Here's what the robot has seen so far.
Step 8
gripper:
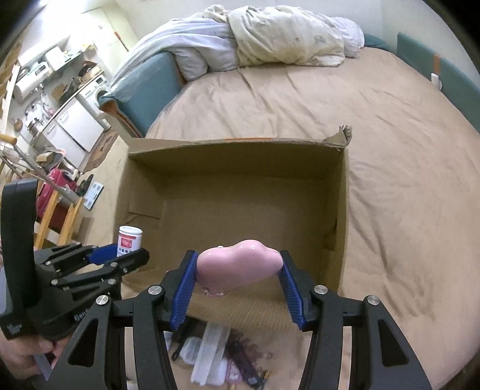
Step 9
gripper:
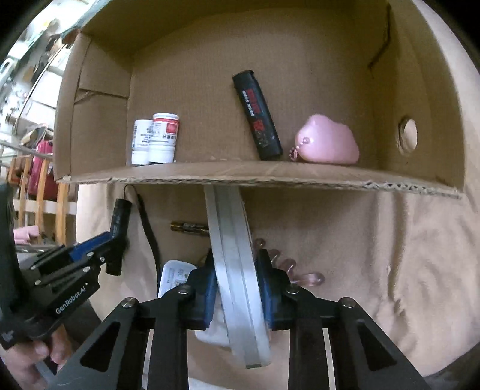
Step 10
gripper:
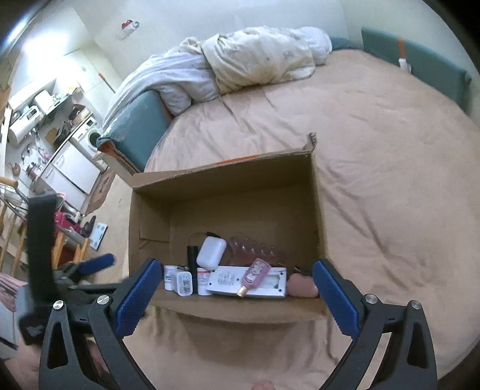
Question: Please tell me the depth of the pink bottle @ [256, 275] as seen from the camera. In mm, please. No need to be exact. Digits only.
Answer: 242

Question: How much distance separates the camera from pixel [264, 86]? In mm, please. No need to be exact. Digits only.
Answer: 736

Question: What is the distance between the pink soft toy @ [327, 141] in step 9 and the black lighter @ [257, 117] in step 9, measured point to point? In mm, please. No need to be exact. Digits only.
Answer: 56

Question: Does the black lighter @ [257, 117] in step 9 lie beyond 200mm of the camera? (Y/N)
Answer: N

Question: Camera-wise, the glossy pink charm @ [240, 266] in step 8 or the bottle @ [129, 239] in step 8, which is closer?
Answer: glossy pink charm

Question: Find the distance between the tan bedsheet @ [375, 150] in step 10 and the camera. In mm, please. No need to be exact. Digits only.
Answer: 317

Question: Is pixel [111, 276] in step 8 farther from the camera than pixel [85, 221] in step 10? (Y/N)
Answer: N

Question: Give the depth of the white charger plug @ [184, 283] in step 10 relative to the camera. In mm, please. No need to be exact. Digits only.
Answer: 277

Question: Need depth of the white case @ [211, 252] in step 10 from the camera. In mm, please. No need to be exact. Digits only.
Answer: 281

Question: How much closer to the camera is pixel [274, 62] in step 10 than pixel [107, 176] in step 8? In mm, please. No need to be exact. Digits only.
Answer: 764

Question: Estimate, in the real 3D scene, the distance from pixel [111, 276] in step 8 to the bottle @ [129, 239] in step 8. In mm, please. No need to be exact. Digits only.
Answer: 53

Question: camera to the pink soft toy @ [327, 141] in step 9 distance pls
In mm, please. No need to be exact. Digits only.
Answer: 109

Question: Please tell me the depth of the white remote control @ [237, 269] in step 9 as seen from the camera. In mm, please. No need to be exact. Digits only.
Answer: 91

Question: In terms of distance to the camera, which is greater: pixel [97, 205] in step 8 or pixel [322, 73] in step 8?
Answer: pixel [97, 205] in step 8

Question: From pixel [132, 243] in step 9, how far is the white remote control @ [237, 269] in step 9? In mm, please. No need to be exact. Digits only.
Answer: 152

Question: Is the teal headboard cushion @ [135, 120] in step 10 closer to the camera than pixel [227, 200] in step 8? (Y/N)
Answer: N

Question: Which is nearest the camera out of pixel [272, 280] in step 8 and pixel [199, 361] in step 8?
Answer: pixel [199, 361] in step 8

